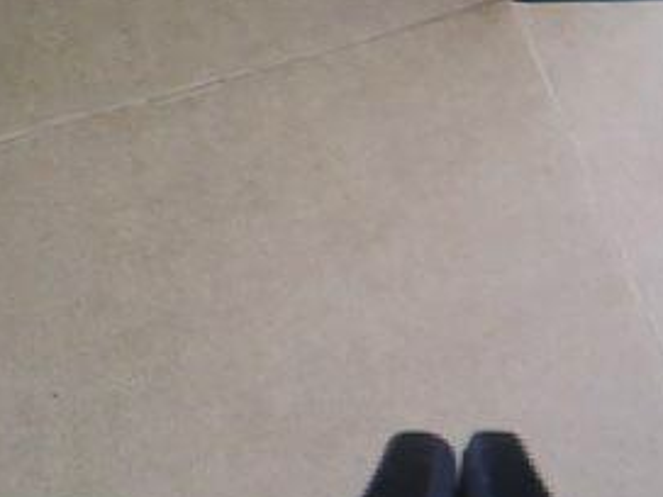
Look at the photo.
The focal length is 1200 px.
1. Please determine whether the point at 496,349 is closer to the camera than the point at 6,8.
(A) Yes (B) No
A
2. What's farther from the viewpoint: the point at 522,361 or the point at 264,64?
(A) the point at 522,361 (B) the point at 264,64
B
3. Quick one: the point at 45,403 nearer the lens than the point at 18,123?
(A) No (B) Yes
B
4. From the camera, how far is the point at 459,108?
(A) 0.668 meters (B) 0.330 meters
B
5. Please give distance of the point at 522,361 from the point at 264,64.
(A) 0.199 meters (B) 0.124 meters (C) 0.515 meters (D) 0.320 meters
B
